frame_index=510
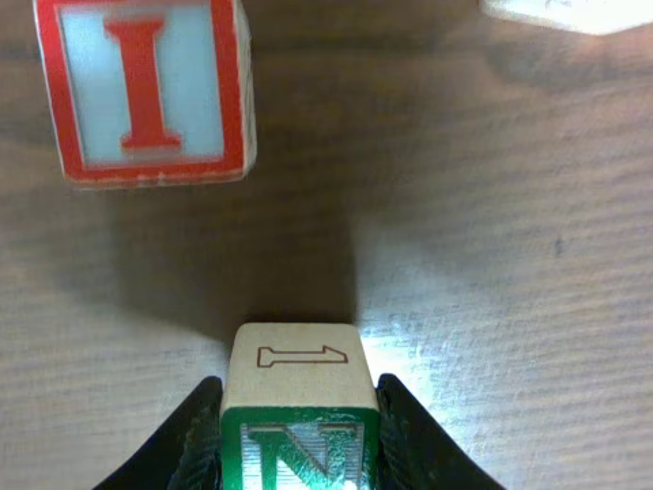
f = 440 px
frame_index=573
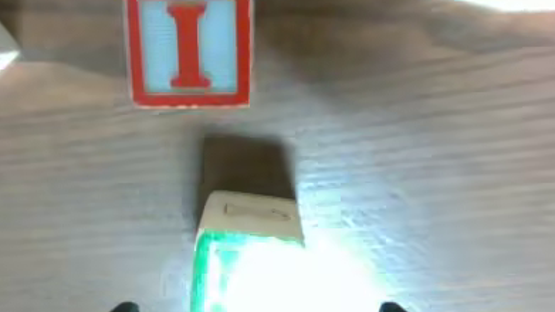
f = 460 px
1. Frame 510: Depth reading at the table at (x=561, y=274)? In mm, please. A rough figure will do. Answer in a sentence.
The z-distance from the camera to the table at (x=561, y=274) is 114 millimetres.
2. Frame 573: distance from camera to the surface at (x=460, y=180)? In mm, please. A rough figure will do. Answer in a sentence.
The surface at (x=460, y=180) is at a depth of 153 millimetres.
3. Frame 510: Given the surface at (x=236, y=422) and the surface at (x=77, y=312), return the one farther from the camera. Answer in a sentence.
Of the surface at (x=236, y=422) and the surface at (x=77, y=312), the more distant from the viewpoint is the surface at (x=77, y=312).
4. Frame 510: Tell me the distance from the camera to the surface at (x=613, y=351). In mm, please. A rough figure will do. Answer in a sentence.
The surface at (x=613, y=351) is at a depth of 122 millimetres.
